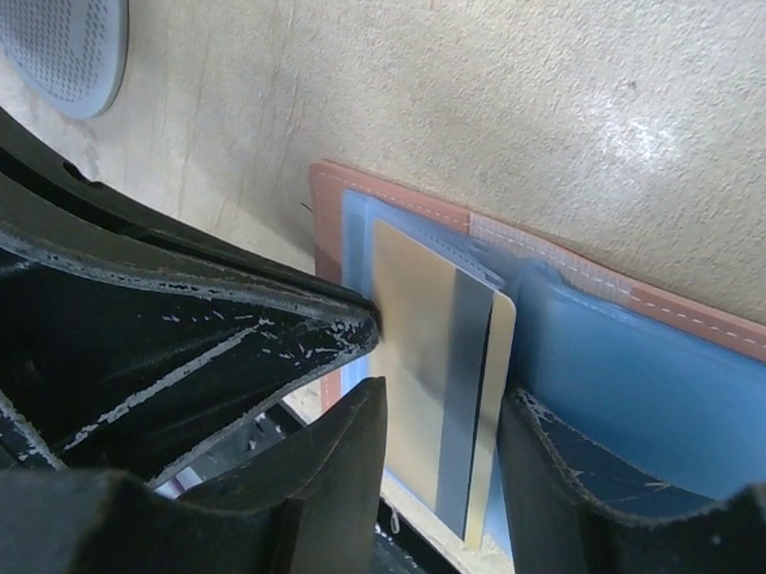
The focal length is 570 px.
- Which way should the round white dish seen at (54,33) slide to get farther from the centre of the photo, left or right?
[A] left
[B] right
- [A] left
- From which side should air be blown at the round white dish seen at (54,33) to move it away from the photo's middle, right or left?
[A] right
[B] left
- [A] right
